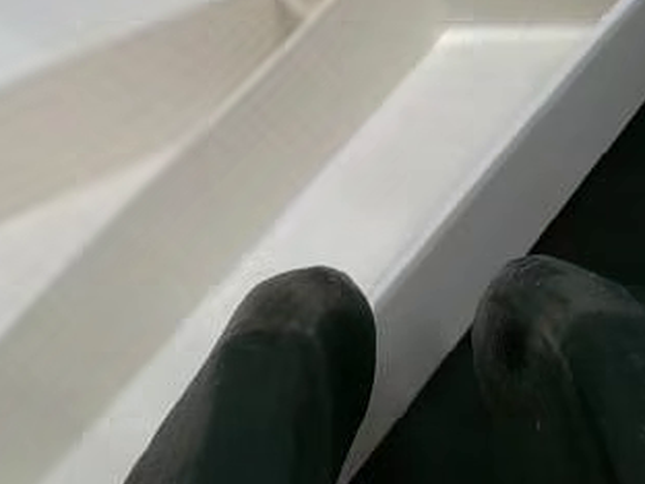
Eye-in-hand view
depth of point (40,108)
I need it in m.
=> 0.163m
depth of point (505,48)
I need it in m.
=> 0.166m
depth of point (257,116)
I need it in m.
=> 0.155m
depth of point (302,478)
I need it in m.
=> 0.062m
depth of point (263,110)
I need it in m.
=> 0.155m
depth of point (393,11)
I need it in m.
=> 0.169m
